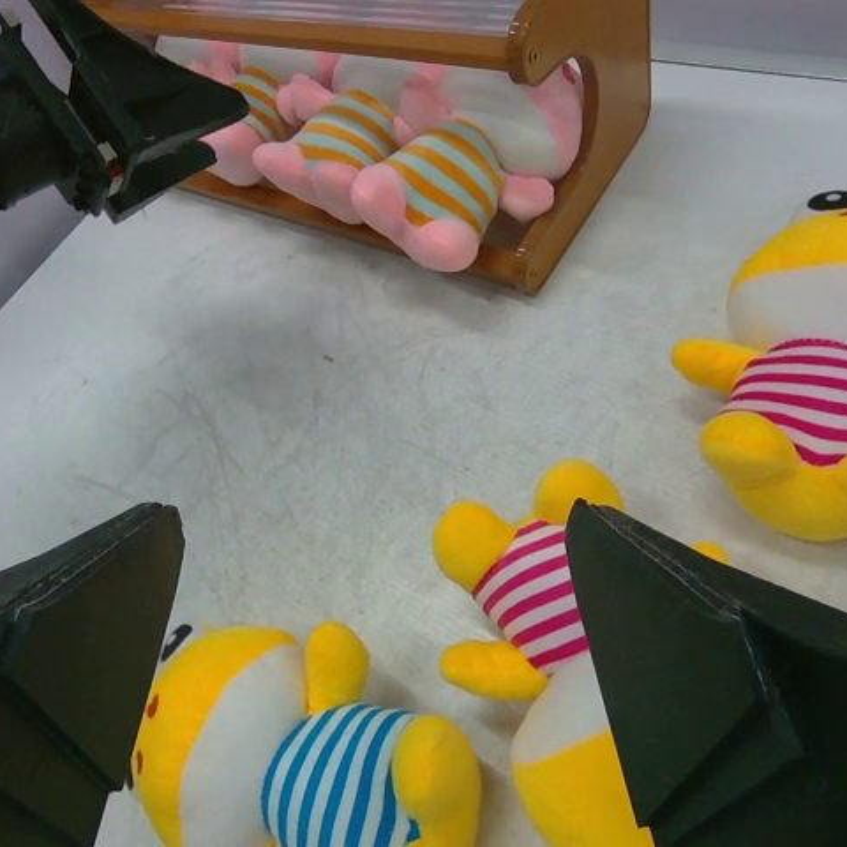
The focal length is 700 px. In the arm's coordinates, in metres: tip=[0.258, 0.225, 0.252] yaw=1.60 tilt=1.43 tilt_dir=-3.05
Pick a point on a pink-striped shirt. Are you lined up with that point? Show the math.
Pink-striped shirt: at (833, 396)
Where the gripper would land if it went straight down: (527, 683)
Offset right in the image ≈ 0.153 m
Offset up in the image ≈ 0.112 m
Image right, in the arm's axes = (cos(yaw), sin(yaw)) = (cos(1.60), sin(1.60)) = (-0.029, 1.000)
Image up, in the arm's axes = (-sin(yaw), cos(yaw)) = (-1.000, -0.029)
Move = offset right × image right + offset up × image up = 0.153 × (-0.029, 1.000) + 0.112 × (-1.000, -0.029) = (-0.116, 0.150) m
New position = tip + move = (0.258, 0.225) + (-0.116, 0.150) = (0.142, 0.375) m
Distance to move = √((-0.116)² + 0.150²) = 0.190 m
Lined up (within 0.02 m)? 0.190 ≥ 0.02, so no
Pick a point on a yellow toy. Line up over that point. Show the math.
Yellow toy: at (262, 750)
Where the gripper would land if it went straight down: (527, 683)
Offset right in the image ≈ -0.120 m
Offset up in the image ≈ -0.026 m
Image right, in the arm's axes = (cos(yaw), sin(yaw)) = (cos(1.60), sin(1.60)) = (-0.029, 1.000)
Image up, in the arm's axes = (-sin(yaw), cos(yaw)) = (-1.000, -0.029)
Move = offset right × image right + offset up × image up = -0.120 × (-0.029, 1.000) + (-0.026) × (-1.000, -0.029) = (0.029, -0.119) m
New position = tip + move = (0.258, 0.225) + (0.029, -0.119) = (0.287, 0.106) m
Distance to move = √(0.029² + (-0.119)²) = 0.122 m
Already lined up (within 0.02 m)? 0.122 ≥ 0.02, so no
